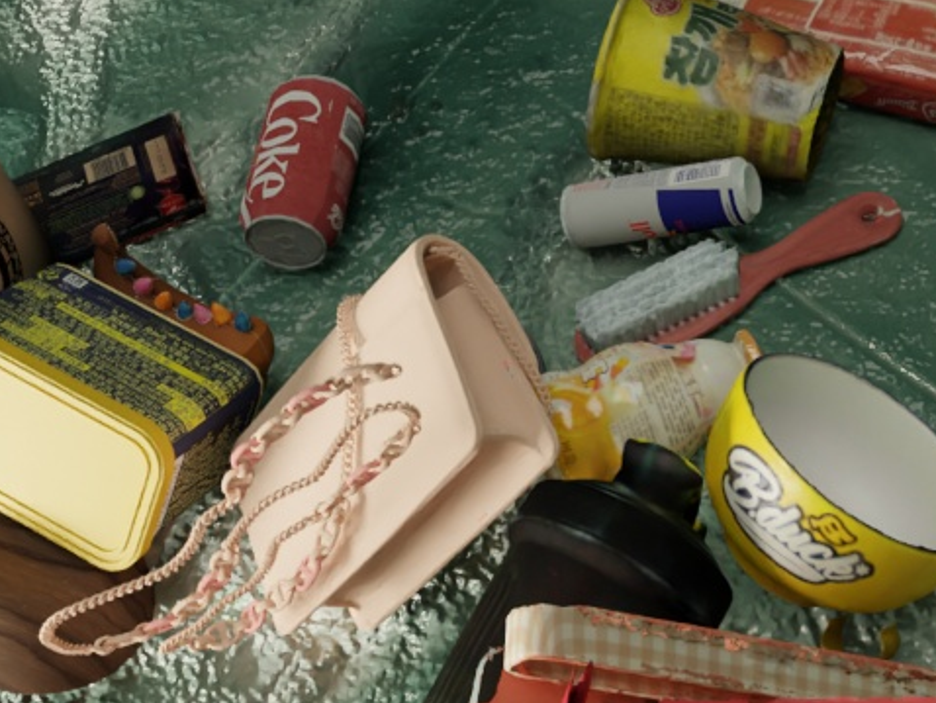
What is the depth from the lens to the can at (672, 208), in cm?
87.4
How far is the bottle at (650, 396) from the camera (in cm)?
80.3
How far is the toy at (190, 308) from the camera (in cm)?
87.6
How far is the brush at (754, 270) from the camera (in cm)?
85.8
